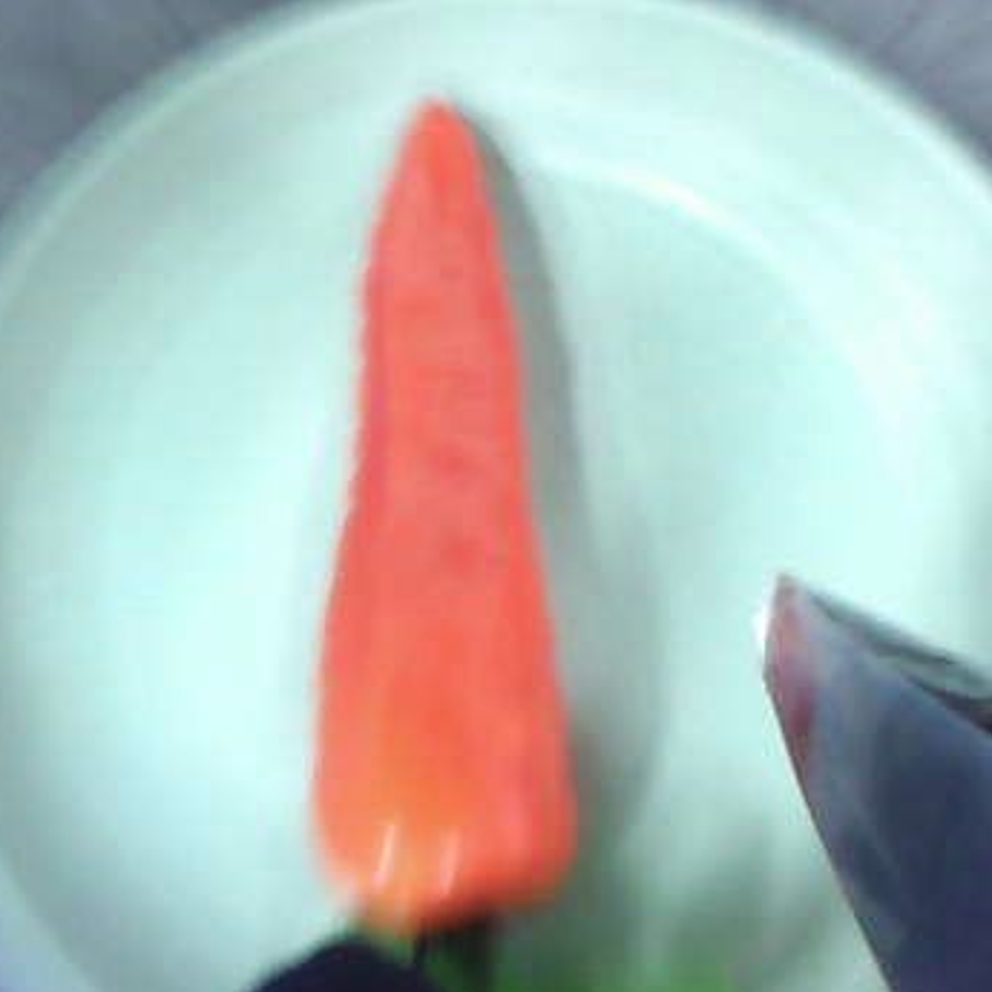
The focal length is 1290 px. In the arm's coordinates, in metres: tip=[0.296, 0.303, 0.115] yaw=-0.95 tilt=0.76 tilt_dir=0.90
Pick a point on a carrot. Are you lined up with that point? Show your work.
Carrot: pixel (447, 539)
Where the gripper would land if lowered straight down: (424, 676)
Offset right in the image ≈ 0.003 m
Offset up in the image ≈ 0.020 m
Image right, in the arm's axes = (cos(yaw), sin(yaw)) = (cos(-0.95), sin(-0.95)) = (0.582, -0.813)
Image up, in the arm's axes = (-sin(yaw), cos(yaw)) = (0.813, 0.582)
Move = offset right · image right + offset up · image up = 0.003 · (0.582, -0.813) + 0.020 · (0.813, 0.582) = (0.018, 0.009) m
New position = tip + move = (0.296, 0.303) + (0.018, 0.009) = (0.314, 0.312) m
Distance to move = √(0.018² + 0.009²) = 0.02012 m
Lined up (within 0.02 m)? 0.02012 ≥ 0.02, so no
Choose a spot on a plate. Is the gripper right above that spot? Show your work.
Plate: pixel (127, 510)
Where the gripper would land if lowered straight down: (424, 676)
Offset right in the image ≈ -0.063 m
Offset up in the image ≈ 0.035 m
Image right, in the arm's axes = (cos(yaw), sin(yaw)) = (cos(-0.95), sin(-0.95)) = (0.582, -0.813)
Image up, in the arm's axes = (-sin(yaw), cos(yaw)) = (0.813, 0.582)
Move = offset right · image right + offset up · image up = -0.063 · (0.582, -0.813) + 0.035 · (0.813, 0.582) = (-0.008, 0.072) m
New position = tip + move = (0.296, 0.303) + (-0.008, 0.072) = (0.288, 0.375) m
Distance to move = √((-0.008)² + 0.072²) = 0.072 m
Lined up (within 0.02 m)? 0.072 ≥ 0.02, so no
